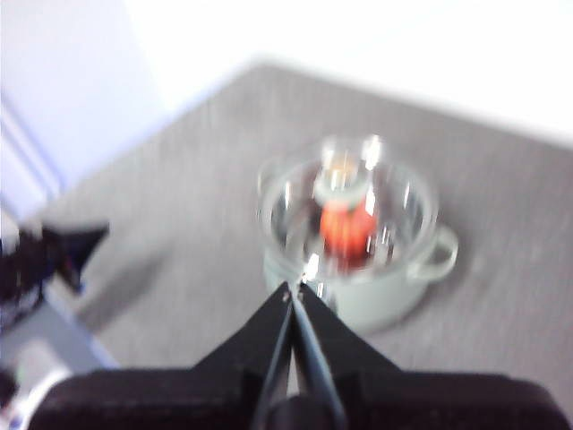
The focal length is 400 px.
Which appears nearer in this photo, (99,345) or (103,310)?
(99,345)

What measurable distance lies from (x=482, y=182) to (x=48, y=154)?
1.343 meters

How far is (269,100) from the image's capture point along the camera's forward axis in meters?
0.990

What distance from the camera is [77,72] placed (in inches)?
48.85

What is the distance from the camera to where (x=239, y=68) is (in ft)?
3.719

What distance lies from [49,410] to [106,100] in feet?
4.800

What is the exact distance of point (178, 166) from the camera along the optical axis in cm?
86.2

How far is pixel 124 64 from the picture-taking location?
1.279m

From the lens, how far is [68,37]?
117.1 cm

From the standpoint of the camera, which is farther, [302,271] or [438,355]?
[438,355]

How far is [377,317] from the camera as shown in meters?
0.522

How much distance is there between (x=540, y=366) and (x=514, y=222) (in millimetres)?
239

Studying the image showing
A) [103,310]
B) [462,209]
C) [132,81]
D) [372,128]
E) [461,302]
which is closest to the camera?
[461,302]

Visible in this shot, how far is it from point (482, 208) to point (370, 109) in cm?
35.2

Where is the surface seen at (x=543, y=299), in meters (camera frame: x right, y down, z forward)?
(0.344, 0.118, 0.557)

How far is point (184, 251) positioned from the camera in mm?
700

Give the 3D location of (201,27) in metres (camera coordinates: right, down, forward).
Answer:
(-0.278, -0.566, 1.231)

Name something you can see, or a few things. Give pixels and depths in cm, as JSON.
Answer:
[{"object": "pot", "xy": [376, 296], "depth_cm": 48.8}, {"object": "lid", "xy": [292, 202], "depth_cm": 61.7}, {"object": "pumpkin", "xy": [348, 229], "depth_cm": 55.7}]
